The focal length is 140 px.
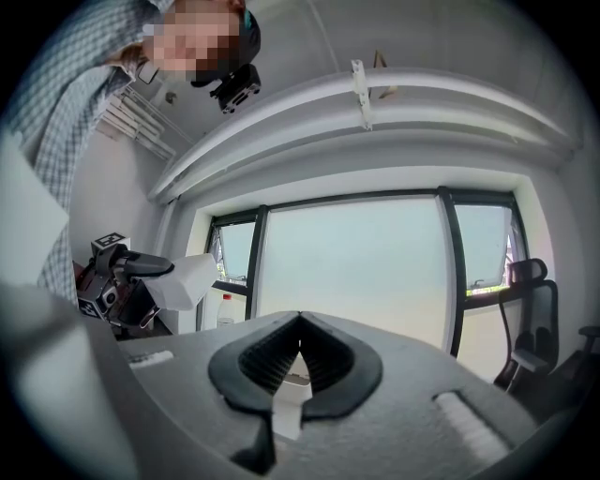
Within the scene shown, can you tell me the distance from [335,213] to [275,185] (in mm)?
530

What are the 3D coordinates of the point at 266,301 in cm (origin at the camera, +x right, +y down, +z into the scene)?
(-31.0, 53.8, 117.8)

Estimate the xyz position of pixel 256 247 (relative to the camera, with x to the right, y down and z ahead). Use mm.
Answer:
(-415, 59, 1258)

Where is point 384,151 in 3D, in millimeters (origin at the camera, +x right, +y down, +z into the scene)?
(540, -582, 758)

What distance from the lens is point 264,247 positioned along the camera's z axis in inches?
51.34

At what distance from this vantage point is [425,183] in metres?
0.780

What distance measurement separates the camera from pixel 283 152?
0.968m

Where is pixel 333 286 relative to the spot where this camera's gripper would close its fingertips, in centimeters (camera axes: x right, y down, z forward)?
(23.9, 28.7, 90.4)

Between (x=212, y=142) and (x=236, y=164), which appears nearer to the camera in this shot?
(x=212, y=142)

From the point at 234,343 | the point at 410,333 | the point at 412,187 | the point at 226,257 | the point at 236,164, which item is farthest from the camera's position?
the point at 226,257

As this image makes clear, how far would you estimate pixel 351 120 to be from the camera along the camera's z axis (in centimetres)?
64.8

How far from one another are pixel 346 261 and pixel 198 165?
5.247ft

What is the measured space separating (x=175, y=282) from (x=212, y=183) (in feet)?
5.261

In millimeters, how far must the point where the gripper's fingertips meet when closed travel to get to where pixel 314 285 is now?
1007

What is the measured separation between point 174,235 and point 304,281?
191.7 centimetres

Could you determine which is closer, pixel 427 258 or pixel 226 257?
pixel 427 258

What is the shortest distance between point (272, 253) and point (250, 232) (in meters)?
0.379

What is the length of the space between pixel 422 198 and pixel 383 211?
0.335m

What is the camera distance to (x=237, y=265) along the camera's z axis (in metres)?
1.453

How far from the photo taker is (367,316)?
86.9 cm

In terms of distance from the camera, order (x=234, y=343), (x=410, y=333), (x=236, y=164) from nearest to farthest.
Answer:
1. (x=234, y=343)
2. (x=410, y=333)
3. (x=236, y=164)

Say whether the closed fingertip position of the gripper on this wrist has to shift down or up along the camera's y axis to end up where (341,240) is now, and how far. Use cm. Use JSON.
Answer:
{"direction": "up", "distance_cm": 5.4}

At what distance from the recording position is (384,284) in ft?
2.890

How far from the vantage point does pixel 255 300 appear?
1165mm

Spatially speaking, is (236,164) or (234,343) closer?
(234,343)

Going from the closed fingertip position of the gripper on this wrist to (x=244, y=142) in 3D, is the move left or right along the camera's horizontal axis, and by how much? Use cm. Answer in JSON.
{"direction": "left", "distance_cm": 40.4}

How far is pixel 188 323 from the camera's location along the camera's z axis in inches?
49.53
